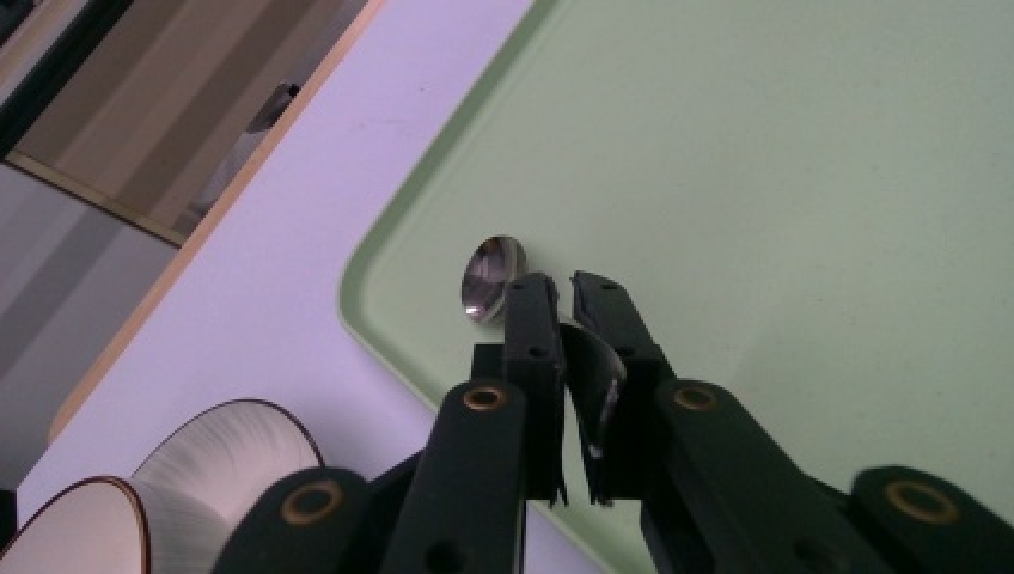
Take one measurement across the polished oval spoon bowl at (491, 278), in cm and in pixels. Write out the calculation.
True span: about 3.6 cm
Edge pixels: (467, 317), (512, 238)
Span in pixels = sqrt((512 - 467)^2 + (317 - 238)^2) = 91 px
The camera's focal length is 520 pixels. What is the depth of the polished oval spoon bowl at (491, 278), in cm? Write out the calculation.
Distance = focal length * true span / span in pixels = 520 * 3.6 / 91 = 20.6 cm
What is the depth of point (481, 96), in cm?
27.6
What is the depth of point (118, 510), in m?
0.178
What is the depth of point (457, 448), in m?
0.062
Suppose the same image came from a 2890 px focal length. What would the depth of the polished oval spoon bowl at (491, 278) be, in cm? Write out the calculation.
Distance = focal length * true span / span in pixels = 2890 * 3.6 / 91 = 114.3 cm
